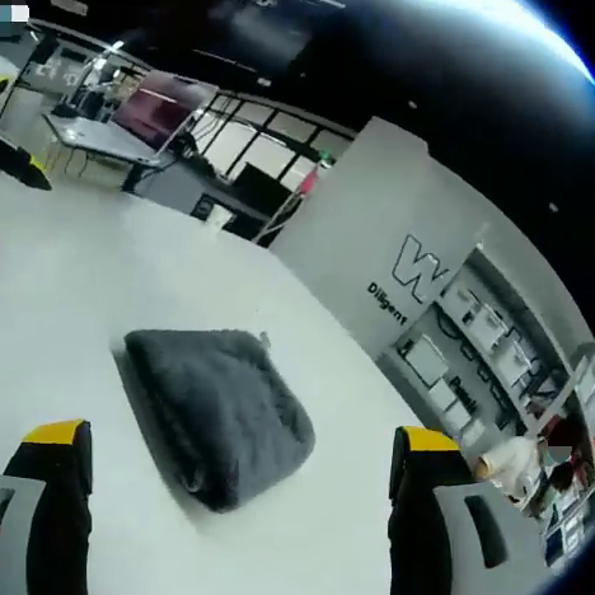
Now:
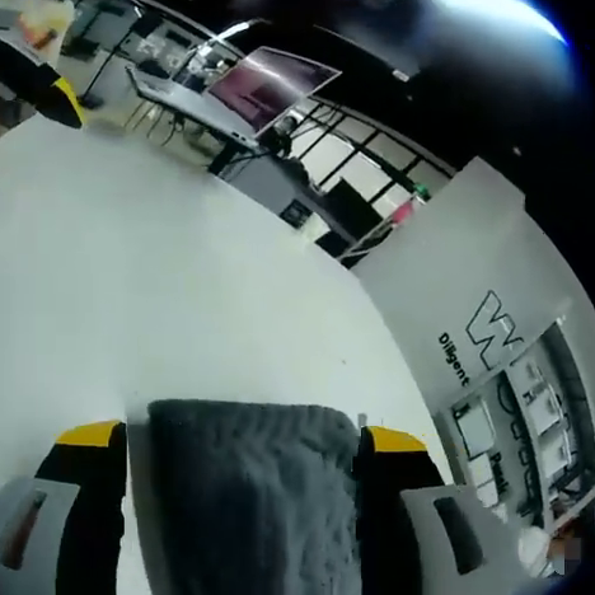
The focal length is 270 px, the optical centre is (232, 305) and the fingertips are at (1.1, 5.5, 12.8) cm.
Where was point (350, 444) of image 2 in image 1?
[253, 349]
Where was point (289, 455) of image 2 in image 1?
[216, 361]
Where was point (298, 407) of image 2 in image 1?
[214, 333]
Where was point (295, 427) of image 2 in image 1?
[215, 343]
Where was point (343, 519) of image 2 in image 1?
[265, 398]
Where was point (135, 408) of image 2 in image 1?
[115, 343]
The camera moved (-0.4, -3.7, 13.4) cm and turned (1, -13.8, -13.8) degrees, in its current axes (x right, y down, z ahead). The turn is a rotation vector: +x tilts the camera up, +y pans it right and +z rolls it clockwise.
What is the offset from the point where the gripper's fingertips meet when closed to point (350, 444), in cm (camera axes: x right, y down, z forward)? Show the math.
Match in image 1: (253, 349)
Lens distortion: too large to triangulate
Depth ≈ 19.3 cm
Right of the camera ≈ 10.0 cm
Down from the camera ≈ 11.9 cm
From the fingertips = (right, down, depth) − fingertips = (10.0, 11.9, 19.3) − (1.1, 5.5, 12.8) = (8.9, 6.4, 6.5) cm
Is that point where the fingertips would close? no
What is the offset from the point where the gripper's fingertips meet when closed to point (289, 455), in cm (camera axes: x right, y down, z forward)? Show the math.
Match in image 1: (216, 361)
Lens distortion: too large to triangulate
Depth ≈ 16.6 cm
Right of the camera ≈ 4.0 cm
Down from the camera ≈ 10.6 cm
From the fingertips = (right, down, depth) − fingertips = (4.0, 10.6, 16.6) − (1.1, 5.5, 12.8) = (2.9, 5.1, 3.8) cm
Is that point where the fingertips would close? no
